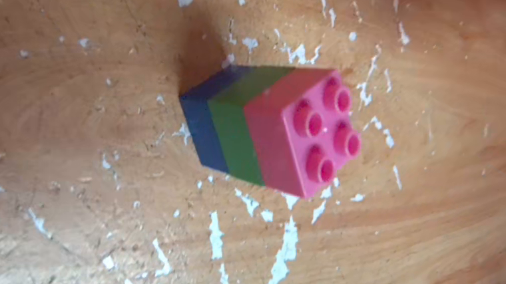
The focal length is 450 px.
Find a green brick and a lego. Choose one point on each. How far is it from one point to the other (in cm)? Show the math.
Green brick: pixel (229, 102), depth ≈ 15.9 cm
Lego: pixel (304, 136), depth ≈ 14.0 cm
Difference in the image plane ≈ 2.4 cm
Depth difference = 15.9 - 14.0 = 1.9 cm
Distance = √(difference in the image plane² + depth difference²) = √(2.4² + 1.9²) = 3.1 cm
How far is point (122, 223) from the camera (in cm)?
16.9
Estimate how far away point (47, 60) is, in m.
0.149
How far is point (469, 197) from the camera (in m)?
0.373
